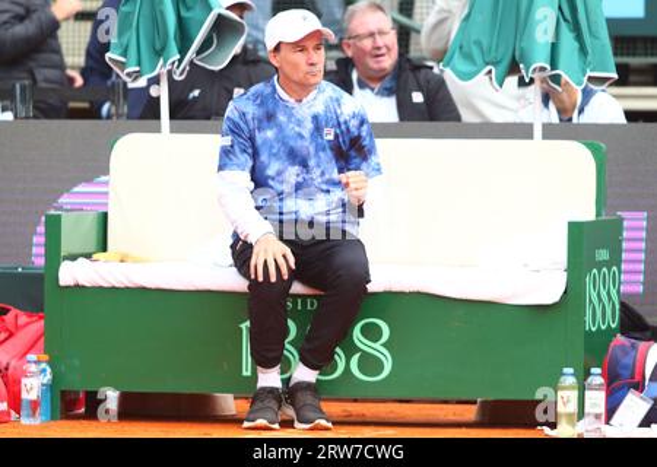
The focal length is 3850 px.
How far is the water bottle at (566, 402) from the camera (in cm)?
1575.8
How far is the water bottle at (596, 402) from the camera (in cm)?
1589.1
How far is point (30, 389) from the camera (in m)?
16.609
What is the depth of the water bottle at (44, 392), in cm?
1671.9
